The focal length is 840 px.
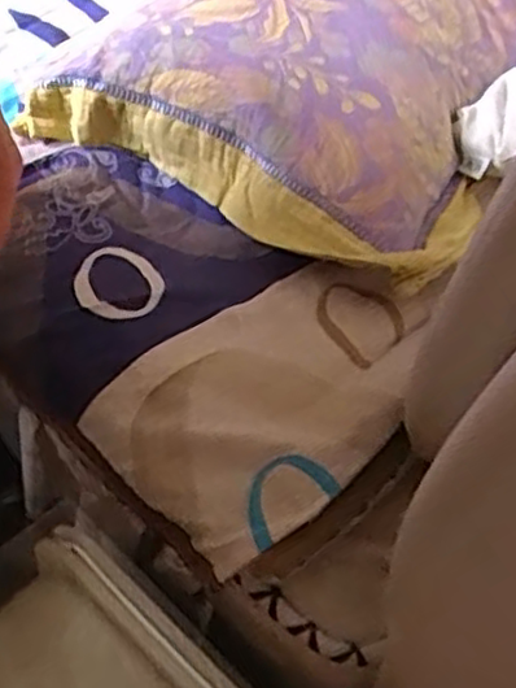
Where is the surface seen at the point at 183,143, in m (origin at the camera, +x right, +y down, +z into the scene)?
(-0.067, -0.180, 0.755)

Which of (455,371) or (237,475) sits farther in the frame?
(237,475)

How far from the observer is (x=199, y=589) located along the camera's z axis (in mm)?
615

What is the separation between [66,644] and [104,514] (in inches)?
4.03

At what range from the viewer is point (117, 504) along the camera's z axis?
2.084 ft

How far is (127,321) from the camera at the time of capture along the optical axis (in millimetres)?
649

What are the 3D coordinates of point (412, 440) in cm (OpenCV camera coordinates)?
(10.9, 6.8, 60.8)

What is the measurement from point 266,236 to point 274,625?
1.008 ft

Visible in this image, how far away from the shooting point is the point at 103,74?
75.4 centimetres

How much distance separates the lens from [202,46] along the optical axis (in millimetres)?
750

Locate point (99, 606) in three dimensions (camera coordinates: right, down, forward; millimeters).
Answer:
(-111, 184, 585)

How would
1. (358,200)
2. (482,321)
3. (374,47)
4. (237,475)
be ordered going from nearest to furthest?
(482,321) → (237,475) → (358,200) → (374,47)

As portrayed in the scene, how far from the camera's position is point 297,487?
58.0cm

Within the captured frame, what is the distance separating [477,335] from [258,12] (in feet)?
1.457

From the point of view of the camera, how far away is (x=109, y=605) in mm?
583

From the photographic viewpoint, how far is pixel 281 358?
646 mm

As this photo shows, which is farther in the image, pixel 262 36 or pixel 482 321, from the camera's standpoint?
pixel 262 36

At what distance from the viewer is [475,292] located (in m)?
0.470

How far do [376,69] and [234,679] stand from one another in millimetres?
528

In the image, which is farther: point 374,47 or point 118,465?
point 374,47

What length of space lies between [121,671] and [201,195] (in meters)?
0.408

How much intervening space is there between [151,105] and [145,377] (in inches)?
10.65

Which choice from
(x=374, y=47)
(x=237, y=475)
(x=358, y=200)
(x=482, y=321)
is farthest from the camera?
(x=374, y=47)
